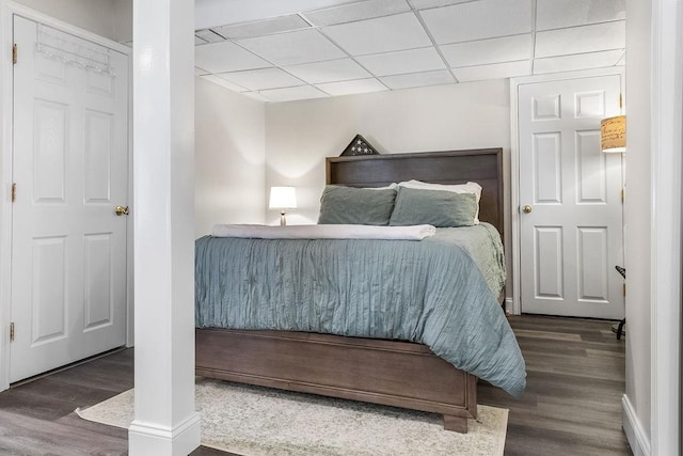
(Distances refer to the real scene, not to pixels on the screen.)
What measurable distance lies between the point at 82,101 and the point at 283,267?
6.00 ft

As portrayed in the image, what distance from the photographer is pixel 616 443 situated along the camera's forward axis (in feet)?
5.93

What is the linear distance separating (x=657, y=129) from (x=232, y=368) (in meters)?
2.08

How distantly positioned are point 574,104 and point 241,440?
3693mm

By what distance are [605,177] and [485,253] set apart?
197cm

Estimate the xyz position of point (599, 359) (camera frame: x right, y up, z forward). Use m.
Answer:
(1.60, -0.81, 2.83)

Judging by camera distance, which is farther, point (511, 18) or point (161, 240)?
point (511, 18)

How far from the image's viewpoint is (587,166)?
3.87 meters

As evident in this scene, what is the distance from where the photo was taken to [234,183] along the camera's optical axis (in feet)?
15.1

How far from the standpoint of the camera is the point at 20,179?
2.53 metres

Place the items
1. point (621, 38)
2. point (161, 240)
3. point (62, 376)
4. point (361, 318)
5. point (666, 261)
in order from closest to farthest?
point (666, 261) → point (161, 240) → point (361, 318) → point (62, 376) → point (621, 38)

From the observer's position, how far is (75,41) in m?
2.85

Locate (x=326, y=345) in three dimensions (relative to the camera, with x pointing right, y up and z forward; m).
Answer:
(-0.07, -0.55, 2.12)

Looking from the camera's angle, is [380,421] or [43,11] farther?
[43,11]

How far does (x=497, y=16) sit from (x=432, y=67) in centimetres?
101

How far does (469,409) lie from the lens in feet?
6.19

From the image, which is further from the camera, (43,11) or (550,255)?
(550,255)

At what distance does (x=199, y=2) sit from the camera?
3.01 m

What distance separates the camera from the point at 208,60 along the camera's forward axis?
3680mm

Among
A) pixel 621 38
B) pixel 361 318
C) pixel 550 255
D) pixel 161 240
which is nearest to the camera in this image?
pixel 161 240

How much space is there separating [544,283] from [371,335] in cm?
261

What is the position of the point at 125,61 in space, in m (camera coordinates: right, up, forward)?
(-1.52, 1.17, 3.21)

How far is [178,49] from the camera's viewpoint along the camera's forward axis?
66.5 inches
